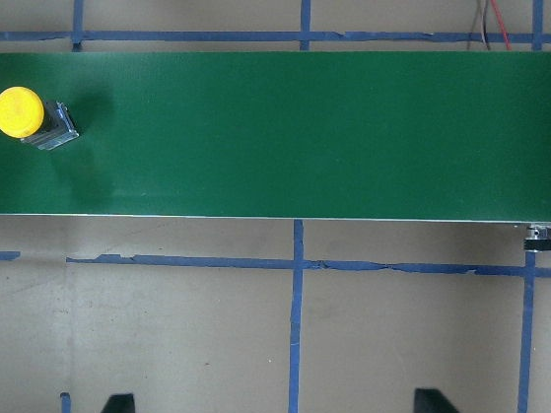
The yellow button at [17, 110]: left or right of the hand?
Left.
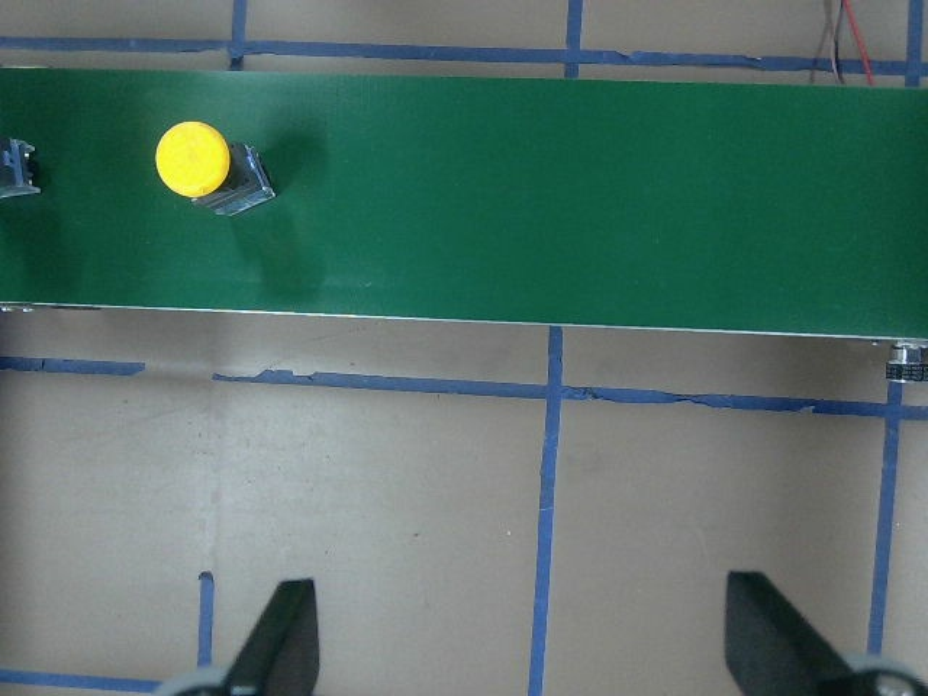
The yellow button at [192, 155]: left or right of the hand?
Left.
